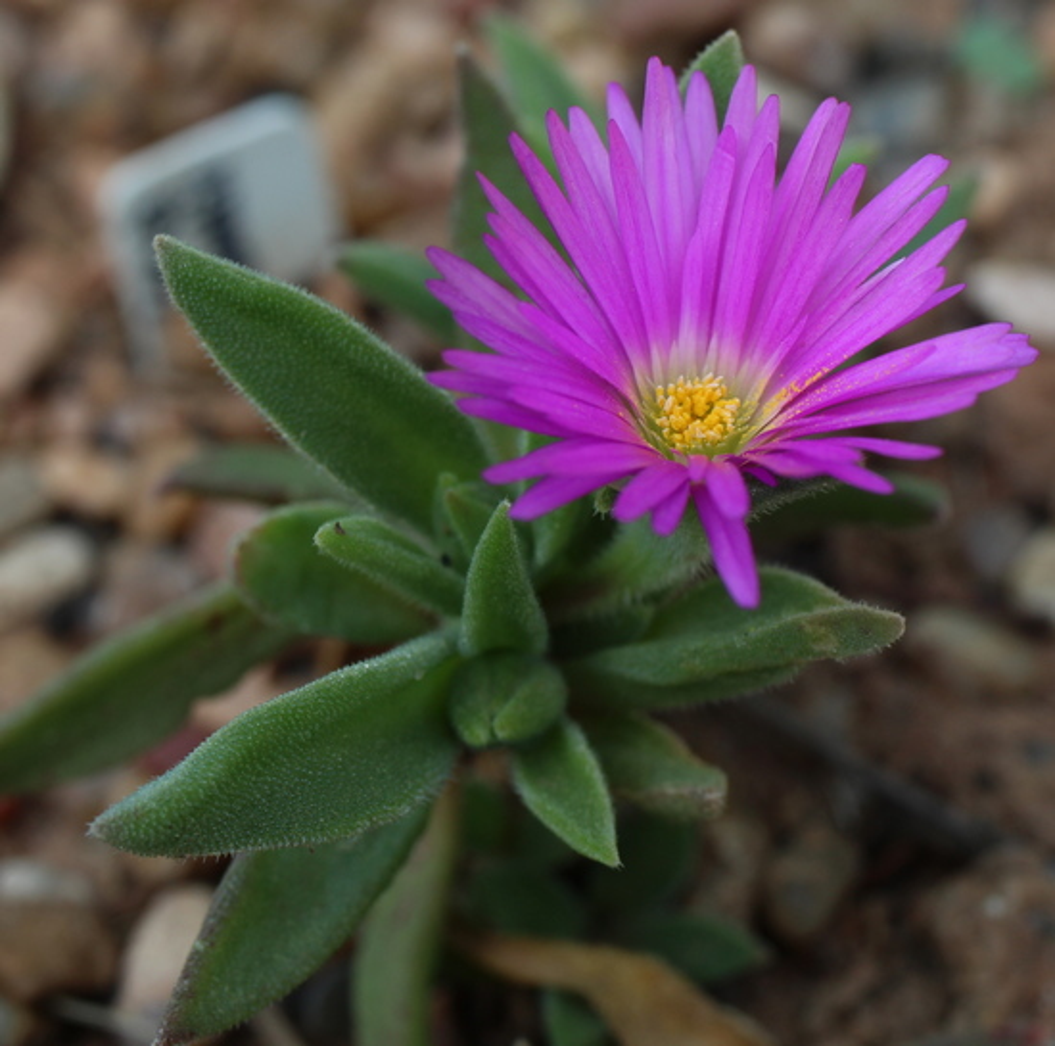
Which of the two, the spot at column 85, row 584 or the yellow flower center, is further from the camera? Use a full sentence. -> Out of the spot at column 85, row 584 and the yellow flower center, the one further from the camera is the spot at column 85, row 584.
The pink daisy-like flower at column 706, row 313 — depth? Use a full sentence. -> From the lens, the pink daisy-like flower at column 706, row 313 is about 148 mm away.
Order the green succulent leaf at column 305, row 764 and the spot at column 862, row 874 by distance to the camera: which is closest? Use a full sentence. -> Looking at the green succulent leaf at column 305, row 764 and the spot at column 862, row 874, what sits nearer the lens is the green succulent leaf at column 305, row 764.
